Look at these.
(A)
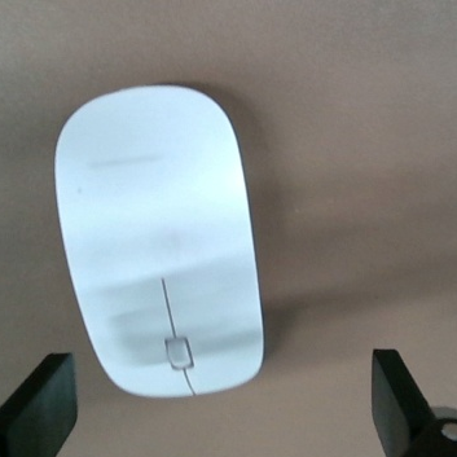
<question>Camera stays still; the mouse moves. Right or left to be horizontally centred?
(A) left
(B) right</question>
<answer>(B) right</answer>
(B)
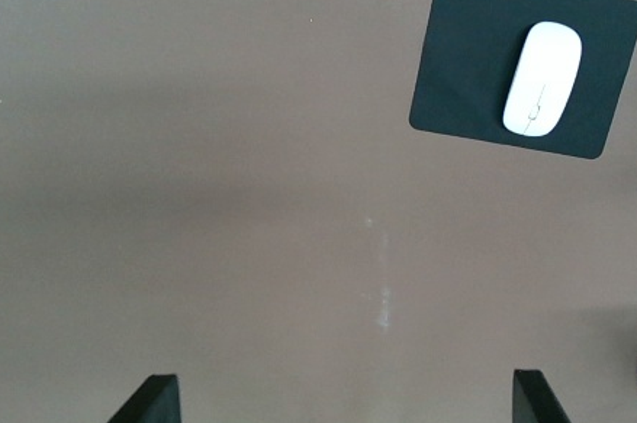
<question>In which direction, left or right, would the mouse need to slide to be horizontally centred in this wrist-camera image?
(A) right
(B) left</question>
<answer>(B) left</answer>
